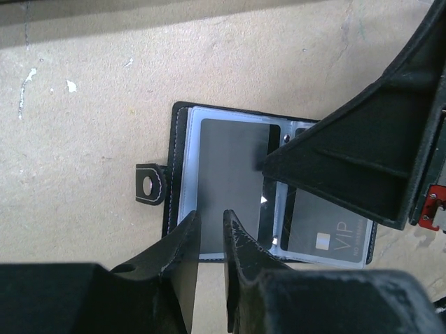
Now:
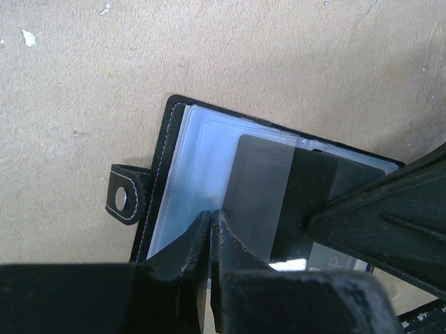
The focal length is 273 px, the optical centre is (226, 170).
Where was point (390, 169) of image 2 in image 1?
hidden
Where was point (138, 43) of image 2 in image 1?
[154, 87]
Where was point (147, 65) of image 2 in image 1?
[161, 103]
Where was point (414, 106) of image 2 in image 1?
hidden
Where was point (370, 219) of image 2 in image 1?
moved
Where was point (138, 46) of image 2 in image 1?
[154, 89]
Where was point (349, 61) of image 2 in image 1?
[326, 94]
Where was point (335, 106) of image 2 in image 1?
hidden
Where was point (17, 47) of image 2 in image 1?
[62, 93]
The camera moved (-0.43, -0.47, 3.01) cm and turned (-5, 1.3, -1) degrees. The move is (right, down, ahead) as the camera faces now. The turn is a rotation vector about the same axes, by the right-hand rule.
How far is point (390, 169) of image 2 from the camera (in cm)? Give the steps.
Same point in image 1: hidden, so can't triangulate
Estimated depth ≈ 17.0 cm
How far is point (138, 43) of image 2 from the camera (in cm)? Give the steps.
Same point in image 1: (154, 87)
Lens distortion: small
Corrected for the turn = (154, 87) rotated by (5, -1.3, 1) degrees = (147, 58)
Shift in y = 58 − 43 = 15 px
Pixels from centre = 58 − 170 = -112 px
Depth = (focal length × move down − pixels from centre × move ahead) / shift = (273 × (-0.47) − (-112) × 3.01) / 15 = (-128.31 − (-337.12)) / 15 = 208.81 / 15 = 13.9 cm
